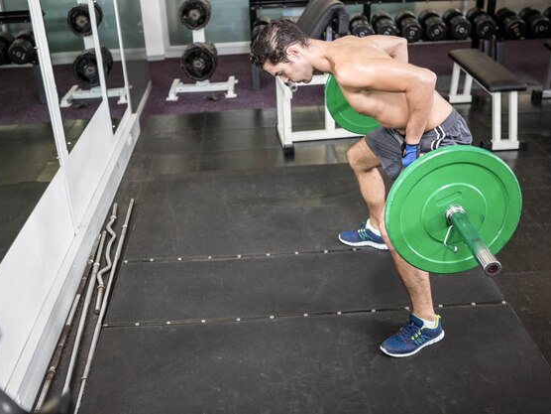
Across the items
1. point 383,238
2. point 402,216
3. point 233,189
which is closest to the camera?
point 402,216

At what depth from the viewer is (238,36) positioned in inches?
232

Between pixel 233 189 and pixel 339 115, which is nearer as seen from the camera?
pixel 339 115

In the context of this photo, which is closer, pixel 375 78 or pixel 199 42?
pixel 375 78

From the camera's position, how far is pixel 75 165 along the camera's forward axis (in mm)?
2861

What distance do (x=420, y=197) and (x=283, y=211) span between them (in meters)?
1.33

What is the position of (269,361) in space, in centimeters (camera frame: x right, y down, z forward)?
(-2, 52, 211)

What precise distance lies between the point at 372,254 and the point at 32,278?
1376mm

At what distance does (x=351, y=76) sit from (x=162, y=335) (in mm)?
1136

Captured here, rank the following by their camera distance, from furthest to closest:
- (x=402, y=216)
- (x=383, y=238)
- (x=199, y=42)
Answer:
(x=199, y=42), (x=383, y=238), (x=402, y=216)

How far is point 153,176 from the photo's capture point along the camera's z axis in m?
3.58

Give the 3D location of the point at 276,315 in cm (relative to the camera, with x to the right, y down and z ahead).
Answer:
(1, 41, 234)

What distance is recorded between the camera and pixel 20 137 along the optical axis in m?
2.50

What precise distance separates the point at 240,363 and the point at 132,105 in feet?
8.66

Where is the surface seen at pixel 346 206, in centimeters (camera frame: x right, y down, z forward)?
(35, 0, 311)

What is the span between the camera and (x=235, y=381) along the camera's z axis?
2.03m

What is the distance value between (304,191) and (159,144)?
1255 millimetres

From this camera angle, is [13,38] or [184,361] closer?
[184,361]

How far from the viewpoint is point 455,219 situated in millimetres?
1768

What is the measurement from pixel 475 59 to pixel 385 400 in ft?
8.88

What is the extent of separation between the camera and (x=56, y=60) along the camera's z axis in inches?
107

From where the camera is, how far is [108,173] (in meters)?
3.34

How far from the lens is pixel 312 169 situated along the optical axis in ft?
11.5
